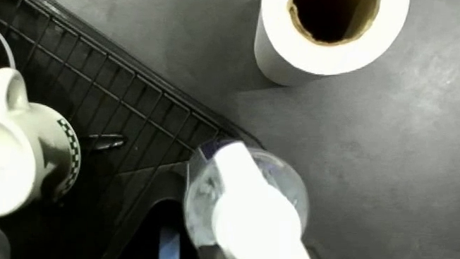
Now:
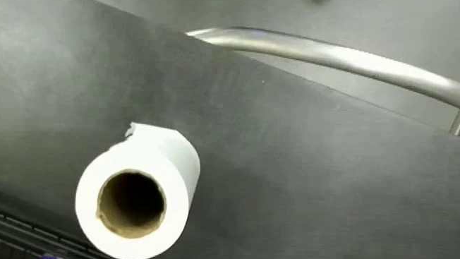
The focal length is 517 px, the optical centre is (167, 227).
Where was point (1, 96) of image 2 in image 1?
out of view
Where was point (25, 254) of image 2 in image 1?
[118, 105]
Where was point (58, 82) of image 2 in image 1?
out of view
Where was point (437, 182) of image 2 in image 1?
out of view
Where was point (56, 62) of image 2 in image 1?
out of view
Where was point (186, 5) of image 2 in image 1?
out of view
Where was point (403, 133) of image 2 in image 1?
out of view
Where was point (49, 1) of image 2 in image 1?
out of view
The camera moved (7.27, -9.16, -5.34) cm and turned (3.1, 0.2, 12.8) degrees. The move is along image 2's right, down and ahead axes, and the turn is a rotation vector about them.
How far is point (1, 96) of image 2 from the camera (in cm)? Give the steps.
Match in image 1: out of view, so can't triangulate
Depth by eye ≈ 50.0 cm
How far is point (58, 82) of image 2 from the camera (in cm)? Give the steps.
Match in image 1: out of view, so can't triangulate
Depth by eye ≈ 49.1 cm
